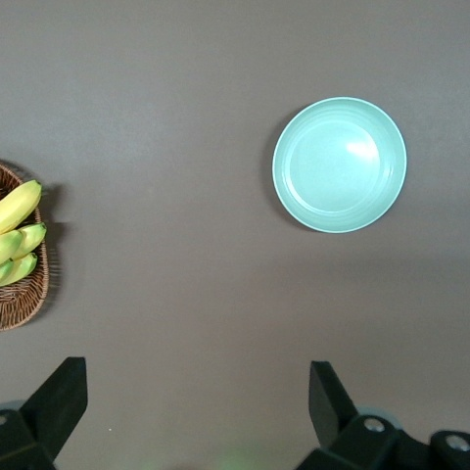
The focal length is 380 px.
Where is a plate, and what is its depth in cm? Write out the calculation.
Position in the image: (340, 156)
Edge pixels: (339, 97), (339, 232)
Size in pixels = 232 - 97 = 135 px
True size ≈ 20.0 cm
Distance = focal length × true size / size in pixels = 380 × 20.0 / 135 = 56.3 cm
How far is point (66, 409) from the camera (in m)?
0.130
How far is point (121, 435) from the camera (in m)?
0.683
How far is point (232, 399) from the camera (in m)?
0.665
